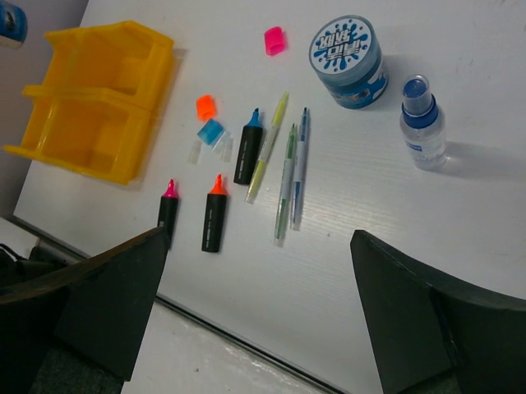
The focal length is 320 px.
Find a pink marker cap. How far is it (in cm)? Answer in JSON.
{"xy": [274, 36], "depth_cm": 42.0}
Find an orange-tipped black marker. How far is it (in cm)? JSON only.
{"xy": [216, 199], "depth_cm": 40.3}
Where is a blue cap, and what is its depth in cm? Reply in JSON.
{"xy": [212, 130], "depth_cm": 44.2}
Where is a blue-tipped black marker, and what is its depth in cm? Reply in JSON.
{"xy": [252, 131], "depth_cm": 39.8}
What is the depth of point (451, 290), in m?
0.079
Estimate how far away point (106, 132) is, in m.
0.576
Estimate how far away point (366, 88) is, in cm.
31.9
